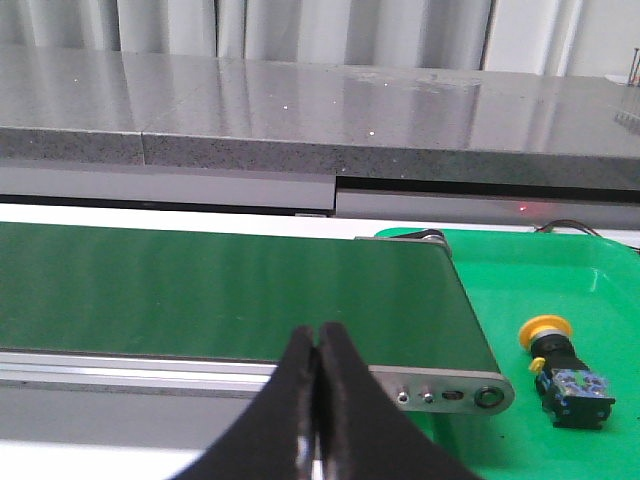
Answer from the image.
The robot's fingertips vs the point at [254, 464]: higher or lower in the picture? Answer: Higher.
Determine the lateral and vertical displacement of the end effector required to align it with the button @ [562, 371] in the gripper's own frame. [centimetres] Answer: Right 16.0 centimetres, down 13.5 centimetres.
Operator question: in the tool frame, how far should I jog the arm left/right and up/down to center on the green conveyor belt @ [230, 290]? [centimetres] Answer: Left 6.3 centimetres, down 8.5 centimetres.
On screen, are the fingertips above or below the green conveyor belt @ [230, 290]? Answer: Below.
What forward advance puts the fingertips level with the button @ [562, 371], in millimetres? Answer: 181 millimetres.
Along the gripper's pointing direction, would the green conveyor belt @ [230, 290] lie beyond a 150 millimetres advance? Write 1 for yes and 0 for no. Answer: 1
